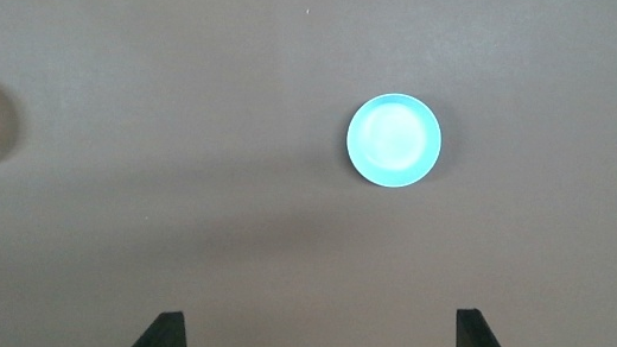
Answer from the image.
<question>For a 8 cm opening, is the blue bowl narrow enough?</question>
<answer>no</answer>
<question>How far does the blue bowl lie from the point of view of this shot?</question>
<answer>62.8 cm</answer>
